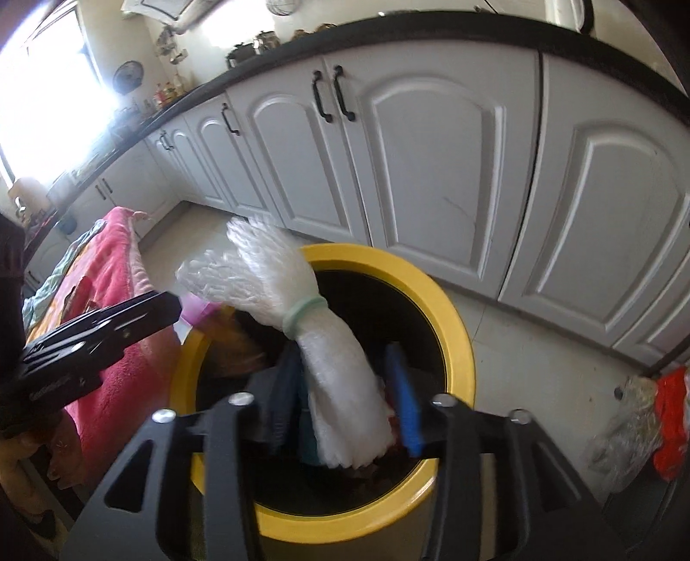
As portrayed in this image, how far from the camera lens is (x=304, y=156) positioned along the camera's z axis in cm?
64.7

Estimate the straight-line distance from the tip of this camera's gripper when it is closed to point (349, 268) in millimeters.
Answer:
145

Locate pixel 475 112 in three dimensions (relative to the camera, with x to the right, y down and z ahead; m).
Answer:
(0.214, -0.277, 0.321)

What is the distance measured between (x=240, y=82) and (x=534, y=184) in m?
0.734

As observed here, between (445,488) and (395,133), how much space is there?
0.534m

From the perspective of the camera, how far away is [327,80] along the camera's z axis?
1.374 ft

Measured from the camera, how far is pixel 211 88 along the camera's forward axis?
1.862ft

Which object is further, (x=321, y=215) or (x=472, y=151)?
(x=321, y=215)

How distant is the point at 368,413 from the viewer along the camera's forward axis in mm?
115

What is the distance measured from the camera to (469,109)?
322 mm

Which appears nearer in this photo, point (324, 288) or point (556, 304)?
point (324, 288)

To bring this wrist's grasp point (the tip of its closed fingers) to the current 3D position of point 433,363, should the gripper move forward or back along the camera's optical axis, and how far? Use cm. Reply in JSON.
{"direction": "forward", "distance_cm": 8.4}

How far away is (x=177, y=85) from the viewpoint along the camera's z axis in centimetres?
127.6

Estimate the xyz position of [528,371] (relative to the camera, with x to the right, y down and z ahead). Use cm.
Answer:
(49.3, 23.2, 54.8)

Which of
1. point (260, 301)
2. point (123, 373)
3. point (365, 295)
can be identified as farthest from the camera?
point (365, 295)

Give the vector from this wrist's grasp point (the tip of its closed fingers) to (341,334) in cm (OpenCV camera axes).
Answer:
(-0.2, -1.1, 0.1)

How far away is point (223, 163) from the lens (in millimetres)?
918

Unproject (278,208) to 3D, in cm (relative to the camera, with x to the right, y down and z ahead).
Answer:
(-24.2, -28.5, 94.9)

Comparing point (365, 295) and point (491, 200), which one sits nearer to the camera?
point (365, 295)

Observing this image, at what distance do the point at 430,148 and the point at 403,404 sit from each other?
47.8cm

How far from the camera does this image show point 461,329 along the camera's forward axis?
7.04 inches

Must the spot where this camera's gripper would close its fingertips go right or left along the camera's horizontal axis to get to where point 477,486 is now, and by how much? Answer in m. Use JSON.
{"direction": "right", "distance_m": 0.030}

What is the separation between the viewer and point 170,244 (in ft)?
4.771

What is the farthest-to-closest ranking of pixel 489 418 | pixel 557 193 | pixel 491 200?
pixel 491 200 → pixel 557 193 → pixel 489 418

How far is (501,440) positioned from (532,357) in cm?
70.2

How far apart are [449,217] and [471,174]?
0.413 ft

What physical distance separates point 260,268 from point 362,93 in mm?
450
